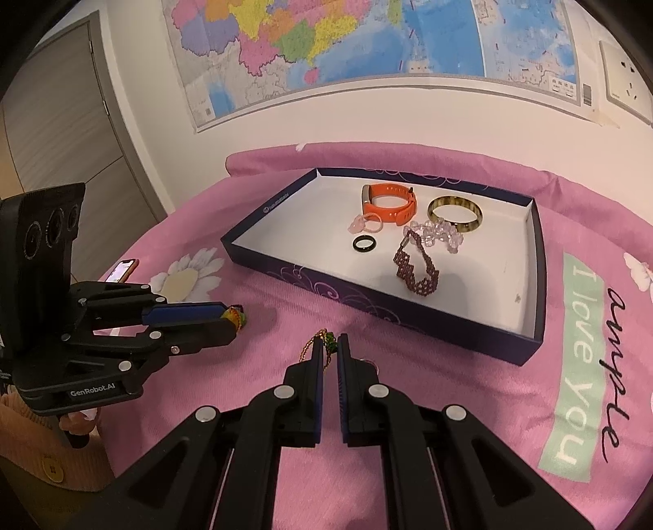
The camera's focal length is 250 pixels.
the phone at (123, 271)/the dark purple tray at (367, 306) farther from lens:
The phone.
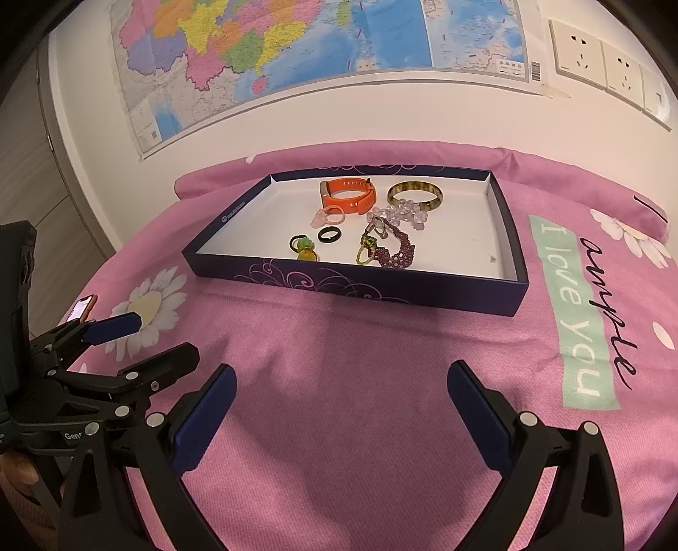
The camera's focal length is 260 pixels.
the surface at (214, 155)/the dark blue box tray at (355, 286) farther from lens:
The surface at (214, 155).
